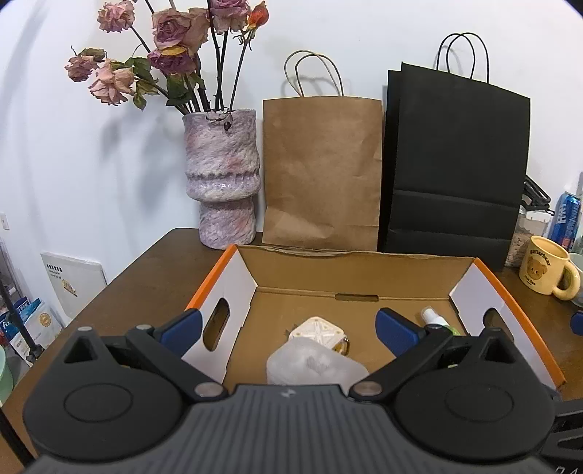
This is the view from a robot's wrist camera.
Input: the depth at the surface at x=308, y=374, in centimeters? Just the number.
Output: 15.5
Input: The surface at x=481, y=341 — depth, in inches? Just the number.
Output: 3.0
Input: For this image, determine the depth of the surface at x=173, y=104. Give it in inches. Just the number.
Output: 14.6
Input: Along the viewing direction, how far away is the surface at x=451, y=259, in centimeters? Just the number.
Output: 31.6
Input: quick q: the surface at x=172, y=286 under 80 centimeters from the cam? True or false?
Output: True
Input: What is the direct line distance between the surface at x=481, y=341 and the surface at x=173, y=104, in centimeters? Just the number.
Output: 47.0
